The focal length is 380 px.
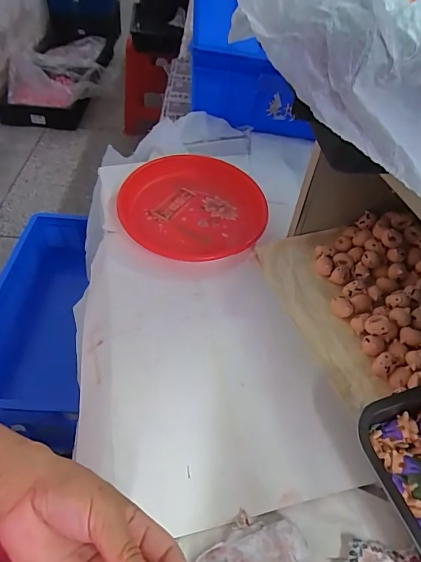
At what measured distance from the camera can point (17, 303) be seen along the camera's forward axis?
108.3 cm

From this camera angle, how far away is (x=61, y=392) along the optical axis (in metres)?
0.957

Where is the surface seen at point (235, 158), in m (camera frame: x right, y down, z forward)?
(0.051, -0.251, 0.784)

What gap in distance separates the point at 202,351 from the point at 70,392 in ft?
2.028

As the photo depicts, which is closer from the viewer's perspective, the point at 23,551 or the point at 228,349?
the point at 23,551

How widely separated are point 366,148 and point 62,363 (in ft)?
3.244

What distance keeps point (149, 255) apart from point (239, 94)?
44.8cm

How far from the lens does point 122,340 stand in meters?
0.492

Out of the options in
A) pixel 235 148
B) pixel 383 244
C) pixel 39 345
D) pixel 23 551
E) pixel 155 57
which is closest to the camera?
pixel 23 551

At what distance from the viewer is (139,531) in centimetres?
28.0

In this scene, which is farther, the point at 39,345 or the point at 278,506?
the point at 39,345

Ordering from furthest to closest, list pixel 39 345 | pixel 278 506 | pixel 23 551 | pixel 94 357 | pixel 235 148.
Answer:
pixel 39 345 > pixel 235 148 > pixel 94 357 > pixel 278 506 > pixel 23 551

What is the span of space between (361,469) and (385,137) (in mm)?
346

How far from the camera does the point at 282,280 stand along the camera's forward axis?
1.825ft

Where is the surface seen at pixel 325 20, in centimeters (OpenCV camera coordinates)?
(5.5, -12.5, 18.4)

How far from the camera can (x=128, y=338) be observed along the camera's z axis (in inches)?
19.43

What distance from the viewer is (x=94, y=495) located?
0.257 m

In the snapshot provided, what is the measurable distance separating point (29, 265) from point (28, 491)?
1.014m

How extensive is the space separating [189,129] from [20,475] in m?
0.684

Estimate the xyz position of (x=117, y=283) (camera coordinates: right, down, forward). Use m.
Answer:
(-0.134, 0.003, 0.547)

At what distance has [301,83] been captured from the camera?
0.198m

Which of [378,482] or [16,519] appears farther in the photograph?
[378,482]

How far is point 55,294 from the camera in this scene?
3.776 feet
